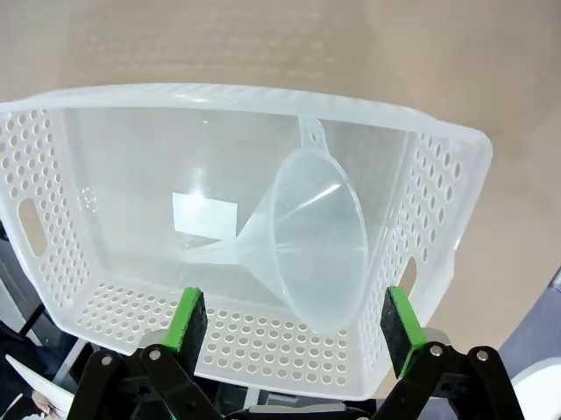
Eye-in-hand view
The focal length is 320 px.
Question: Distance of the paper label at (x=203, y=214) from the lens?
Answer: approx. 23.7 centimetres

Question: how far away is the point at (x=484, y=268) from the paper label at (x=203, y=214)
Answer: approx. 23.5 centimetres

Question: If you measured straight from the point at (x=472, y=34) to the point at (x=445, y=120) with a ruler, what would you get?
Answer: approx. 5.9 centimetres

